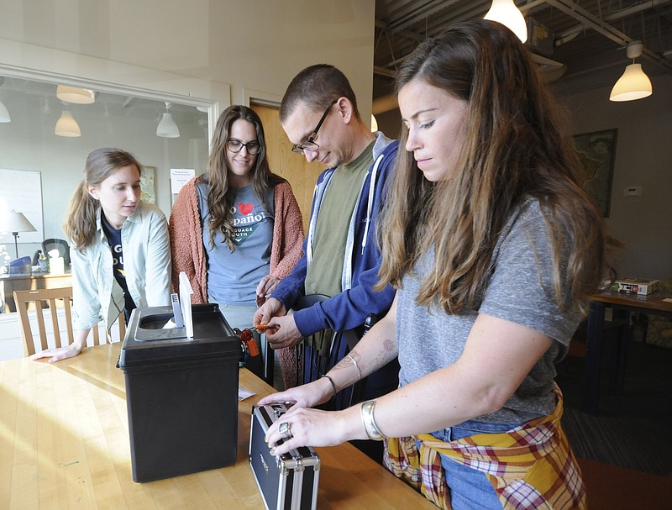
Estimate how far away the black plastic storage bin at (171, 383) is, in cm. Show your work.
Opposite edges: (167, 307), (167, 478)
Real span ≈ 30.9 cm
Span in pixels = 478 - 307 = 171 px
Focal length ≈ 420 px
Depth = focal length · real span / span in pixels = 420 · 30.9 / 171 = 75.9 cm
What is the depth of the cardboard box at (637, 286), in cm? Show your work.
Opposite edges: (611, 286), (658, 287)
Real span ≈ 33.5 cm
Span in pixels = √((658 - 611)² + (287 - 286)²) = 47 px
Depth = focal length · real span / span in pixels = 420 · 33.5 / 47 = 299.4 cm
